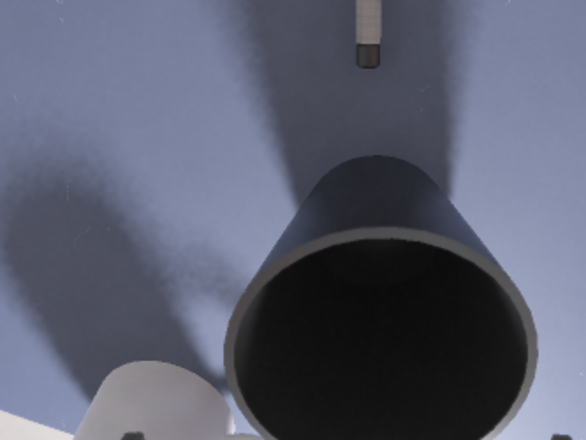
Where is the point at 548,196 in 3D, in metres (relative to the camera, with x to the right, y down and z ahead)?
(0.111, -0.012, 0.240)

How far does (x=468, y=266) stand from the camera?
8.30 inches

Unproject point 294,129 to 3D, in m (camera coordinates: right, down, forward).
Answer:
(0.001, -0.038, 0.242)

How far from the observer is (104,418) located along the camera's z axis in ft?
0.855

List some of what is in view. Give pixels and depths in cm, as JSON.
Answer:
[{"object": "cup", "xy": [379, 330], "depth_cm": 23.7}]

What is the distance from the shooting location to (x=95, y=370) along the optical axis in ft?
1.008

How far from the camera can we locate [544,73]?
0.720 ft

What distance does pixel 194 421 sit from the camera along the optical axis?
0.896ft

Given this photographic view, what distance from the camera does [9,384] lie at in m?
0.321

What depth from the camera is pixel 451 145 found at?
0.237m

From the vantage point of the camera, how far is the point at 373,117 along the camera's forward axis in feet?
0.775
